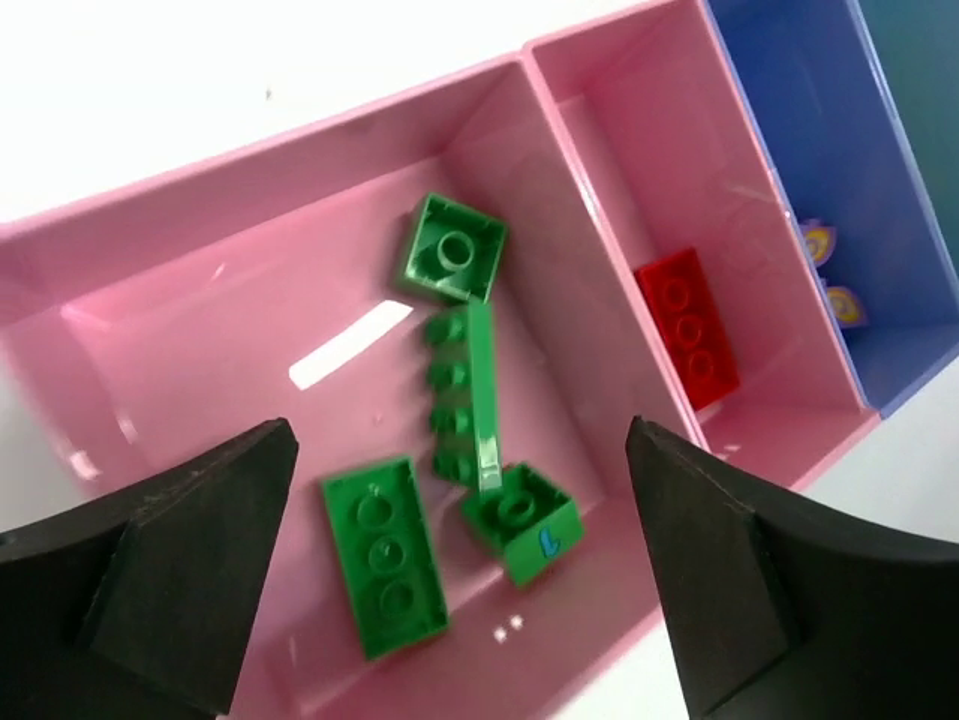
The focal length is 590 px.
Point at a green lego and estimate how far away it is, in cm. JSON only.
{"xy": [375, 509], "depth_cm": 20.3}
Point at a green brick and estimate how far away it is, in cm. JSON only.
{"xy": [465, 420], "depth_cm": 19.7}
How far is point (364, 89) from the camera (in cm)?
22.3
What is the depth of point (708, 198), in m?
0.227
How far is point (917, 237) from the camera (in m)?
0.240
